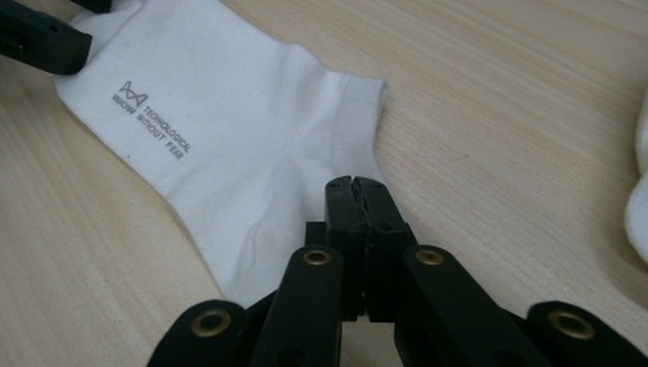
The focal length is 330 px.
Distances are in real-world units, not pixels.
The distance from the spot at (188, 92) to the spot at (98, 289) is 7.8 cm.
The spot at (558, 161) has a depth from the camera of 11.8 cm.
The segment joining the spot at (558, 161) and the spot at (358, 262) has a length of 9.2 cm.
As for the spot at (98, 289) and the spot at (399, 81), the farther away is the spot at (399, 81).
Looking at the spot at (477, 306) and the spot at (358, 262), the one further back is the spot at (358, 262).
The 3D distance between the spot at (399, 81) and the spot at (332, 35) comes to 3.9 cm.
